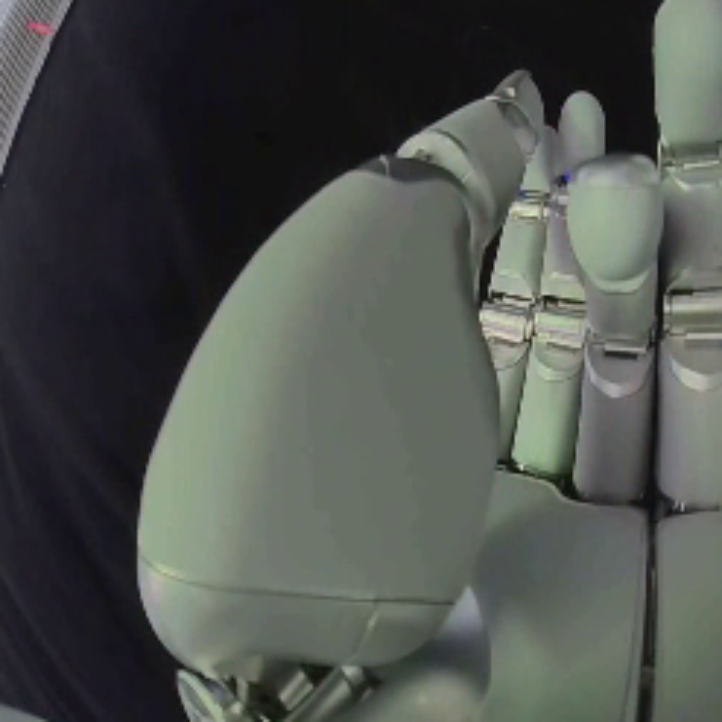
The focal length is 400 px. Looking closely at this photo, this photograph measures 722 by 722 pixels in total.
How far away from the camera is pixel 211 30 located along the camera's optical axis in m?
0.67

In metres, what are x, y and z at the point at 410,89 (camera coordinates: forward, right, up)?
(0.541, 0.069, 0.331)

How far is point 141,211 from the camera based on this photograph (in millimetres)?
727

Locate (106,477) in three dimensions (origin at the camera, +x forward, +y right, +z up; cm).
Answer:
(76.4, -53.4, -22.0)

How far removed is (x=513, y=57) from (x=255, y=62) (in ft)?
1.52

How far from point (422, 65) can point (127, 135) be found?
0.66 metres

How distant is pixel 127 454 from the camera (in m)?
0.74

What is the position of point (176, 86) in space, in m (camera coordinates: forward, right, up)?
(0.701, -0.404, 0.425)

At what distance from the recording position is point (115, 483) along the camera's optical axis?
75.6 centimetres

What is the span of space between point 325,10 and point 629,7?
0.53 meters

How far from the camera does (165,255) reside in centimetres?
70.4

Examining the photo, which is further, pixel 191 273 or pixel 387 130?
pixel 191 273

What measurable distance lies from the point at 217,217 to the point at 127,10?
63.0 centimetres

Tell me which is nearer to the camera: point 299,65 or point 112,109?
point 299,65

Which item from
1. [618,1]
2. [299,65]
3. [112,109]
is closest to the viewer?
[618,1]

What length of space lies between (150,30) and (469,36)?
0.75 meters

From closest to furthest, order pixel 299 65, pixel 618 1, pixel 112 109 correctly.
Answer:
pixel 618 1 → pixel 299 65 → pixel 112 109

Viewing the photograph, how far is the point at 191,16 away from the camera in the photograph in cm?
69.5

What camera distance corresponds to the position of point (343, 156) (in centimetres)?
57.9

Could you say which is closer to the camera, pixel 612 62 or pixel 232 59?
pixel 612 62

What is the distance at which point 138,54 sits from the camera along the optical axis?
74.8 centimetres

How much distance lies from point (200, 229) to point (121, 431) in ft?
1.21

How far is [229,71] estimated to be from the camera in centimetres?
65.6
